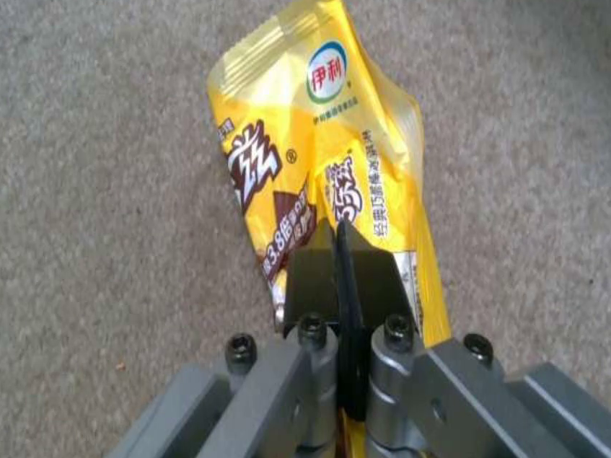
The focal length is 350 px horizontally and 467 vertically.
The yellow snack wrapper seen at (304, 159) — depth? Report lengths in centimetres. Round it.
It's about 15 centimetres away.

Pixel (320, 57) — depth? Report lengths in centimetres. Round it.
It's about 15 centimetres away.

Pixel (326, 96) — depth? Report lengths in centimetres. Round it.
It's about 15 centimetres away.

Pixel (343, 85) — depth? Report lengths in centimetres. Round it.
It's about 15 centimetres away.

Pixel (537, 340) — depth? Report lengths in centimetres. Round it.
It's about 15 centimetres away.

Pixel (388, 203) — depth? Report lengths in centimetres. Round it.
It's about 15 centimetres away.

